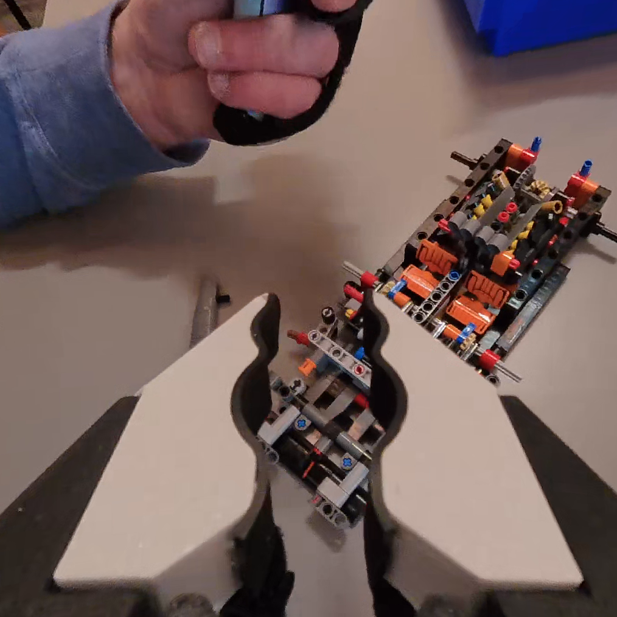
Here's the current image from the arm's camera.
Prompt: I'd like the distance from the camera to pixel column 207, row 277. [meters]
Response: 0.332m

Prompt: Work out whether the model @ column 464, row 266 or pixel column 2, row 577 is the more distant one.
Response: the model @ column 464, row 266

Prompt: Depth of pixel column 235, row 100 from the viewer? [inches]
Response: 9.0in

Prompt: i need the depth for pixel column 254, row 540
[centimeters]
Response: 7.0cm

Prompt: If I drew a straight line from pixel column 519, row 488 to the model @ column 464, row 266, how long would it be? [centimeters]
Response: 20.7cm

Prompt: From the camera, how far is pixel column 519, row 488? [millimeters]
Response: 72mm

